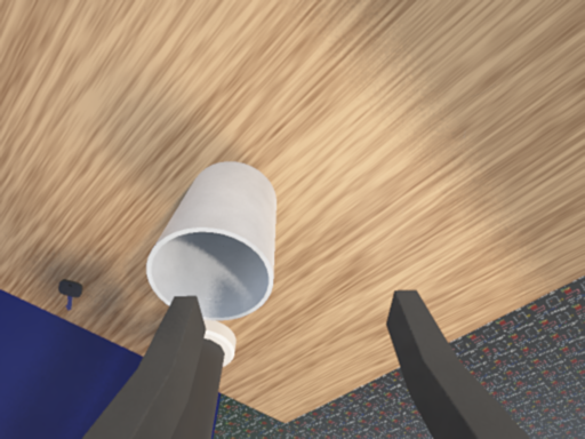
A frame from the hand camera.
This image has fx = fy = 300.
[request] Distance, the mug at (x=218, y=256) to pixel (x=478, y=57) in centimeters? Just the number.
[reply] 27
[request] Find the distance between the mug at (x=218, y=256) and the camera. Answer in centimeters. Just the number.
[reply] 28
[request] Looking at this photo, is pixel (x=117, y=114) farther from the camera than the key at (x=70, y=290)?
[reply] No.
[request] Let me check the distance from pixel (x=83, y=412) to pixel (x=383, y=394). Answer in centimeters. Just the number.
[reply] 217
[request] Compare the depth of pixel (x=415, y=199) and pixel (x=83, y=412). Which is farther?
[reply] pixel (x=83, y=412)
